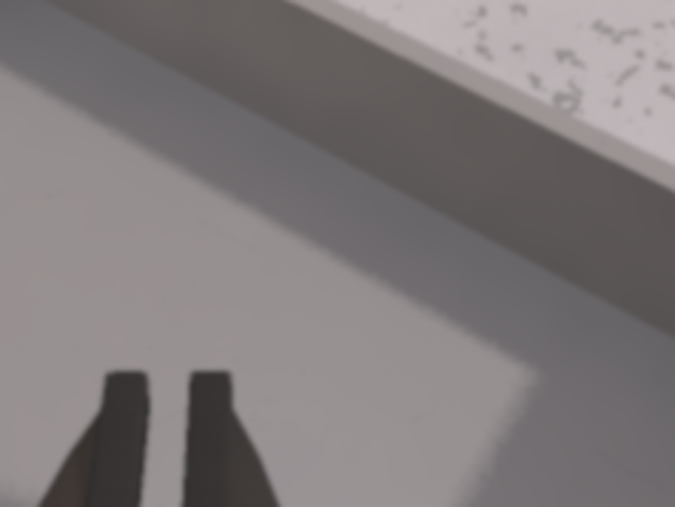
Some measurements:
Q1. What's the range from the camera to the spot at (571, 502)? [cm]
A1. roughly 16.8 cm

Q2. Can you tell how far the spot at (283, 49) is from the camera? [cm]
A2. roughly 16.6 cm

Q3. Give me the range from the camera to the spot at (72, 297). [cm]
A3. roughly 18.0 cm

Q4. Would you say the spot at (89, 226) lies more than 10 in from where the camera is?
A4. no

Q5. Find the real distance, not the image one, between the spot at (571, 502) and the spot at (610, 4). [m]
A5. roughly 0.102 m

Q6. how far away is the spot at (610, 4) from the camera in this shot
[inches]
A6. roughly 8.2 in

